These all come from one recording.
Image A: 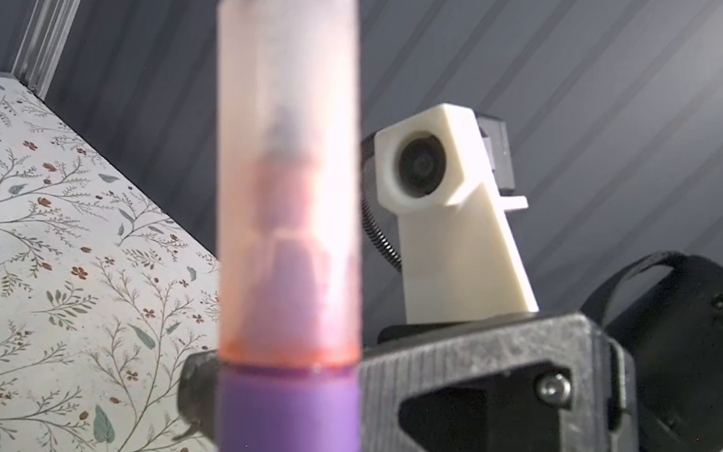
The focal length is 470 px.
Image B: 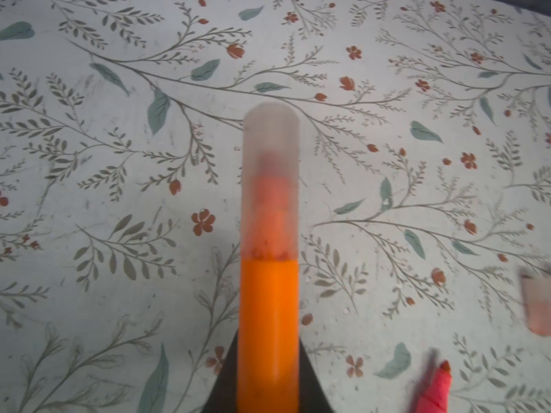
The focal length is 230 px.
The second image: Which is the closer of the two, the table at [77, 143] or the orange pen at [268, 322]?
the orange pen
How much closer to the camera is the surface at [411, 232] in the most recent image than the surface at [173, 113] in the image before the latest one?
49.0 centimetres
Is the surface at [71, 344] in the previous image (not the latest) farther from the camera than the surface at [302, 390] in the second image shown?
yes
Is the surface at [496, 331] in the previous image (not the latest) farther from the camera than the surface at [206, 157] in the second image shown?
no
